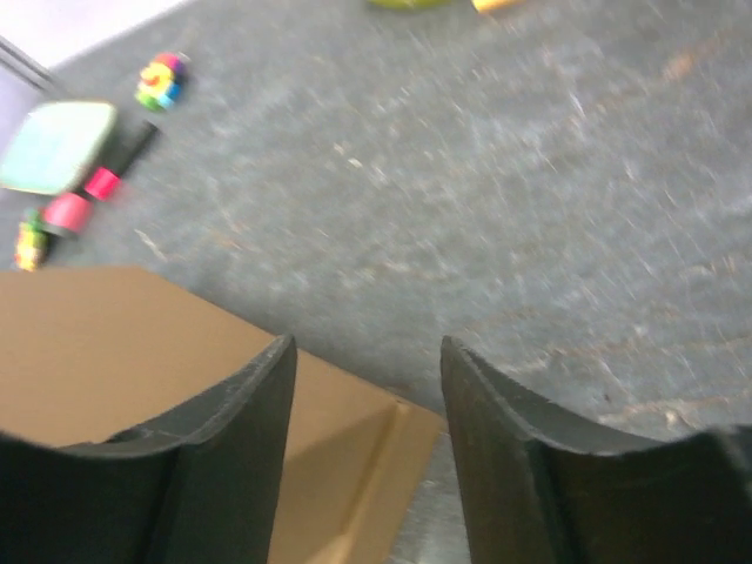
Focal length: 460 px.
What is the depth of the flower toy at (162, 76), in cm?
55.2
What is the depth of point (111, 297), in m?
0.28
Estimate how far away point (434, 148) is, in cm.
34.8
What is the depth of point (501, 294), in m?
0.28
